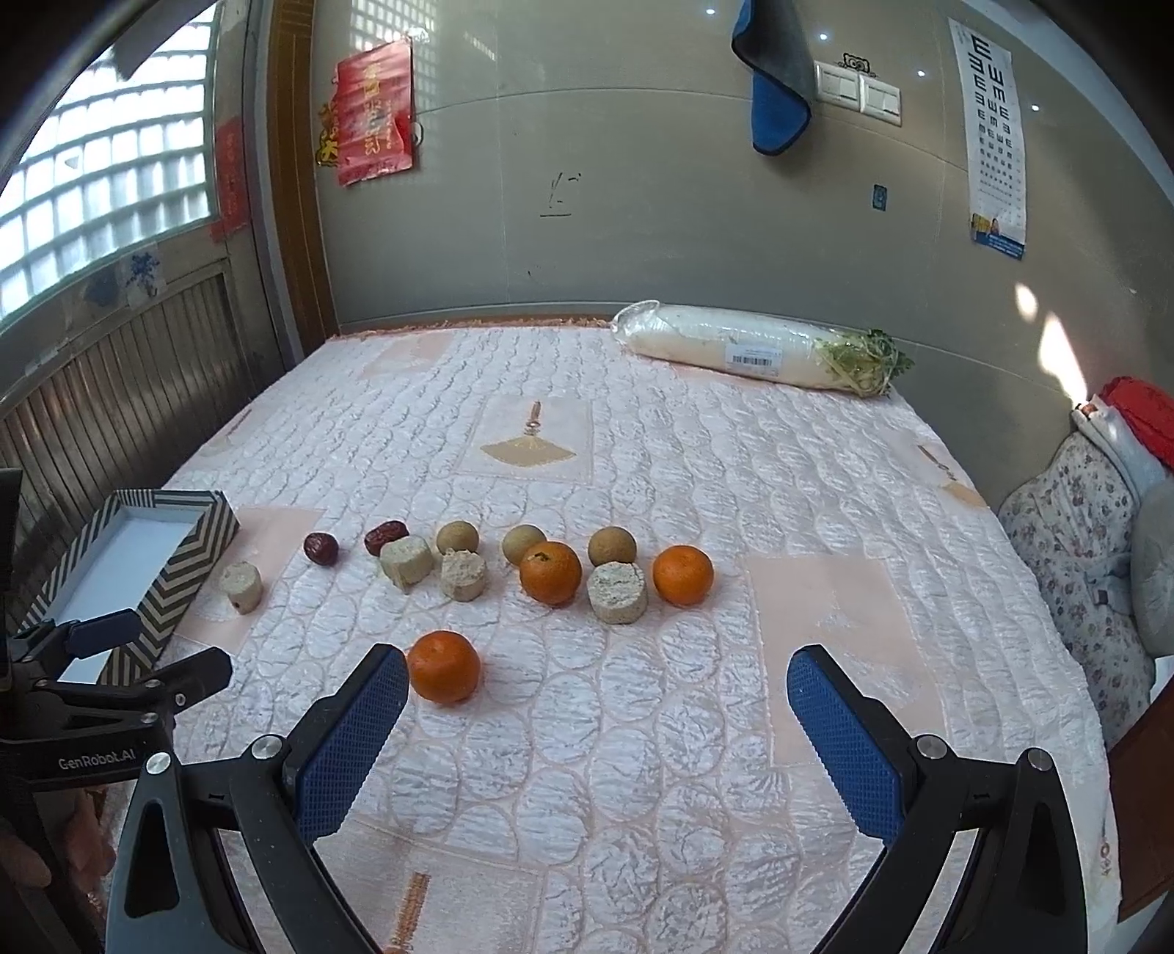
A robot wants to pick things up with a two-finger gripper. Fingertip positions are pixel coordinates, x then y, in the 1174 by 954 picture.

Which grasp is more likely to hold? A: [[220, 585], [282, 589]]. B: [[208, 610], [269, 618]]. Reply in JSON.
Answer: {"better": "A", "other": "slips"}

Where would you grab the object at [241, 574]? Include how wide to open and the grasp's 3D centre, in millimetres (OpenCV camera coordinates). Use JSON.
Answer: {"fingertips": [[222, 615], [274, 568]], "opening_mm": 51, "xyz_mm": [-224, 46, 232]}

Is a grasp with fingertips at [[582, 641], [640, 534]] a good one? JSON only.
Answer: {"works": true}

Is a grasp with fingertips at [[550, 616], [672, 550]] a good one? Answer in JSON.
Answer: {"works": false, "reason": "blocked"}

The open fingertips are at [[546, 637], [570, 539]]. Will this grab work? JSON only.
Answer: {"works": true}

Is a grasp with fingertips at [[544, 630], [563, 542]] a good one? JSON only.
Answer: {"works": true}

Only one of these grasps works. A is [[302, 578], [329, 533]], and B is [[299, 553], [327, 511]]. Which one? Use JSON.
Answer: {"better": "A", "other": "slips"}

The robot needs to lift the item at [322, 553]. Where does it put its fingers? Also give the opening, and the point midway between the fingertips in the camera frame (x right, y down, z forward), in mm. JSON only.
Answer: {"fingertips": [[309, 591], [336, 522]], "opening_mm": 63, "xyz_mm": [-175, 22, 260]}

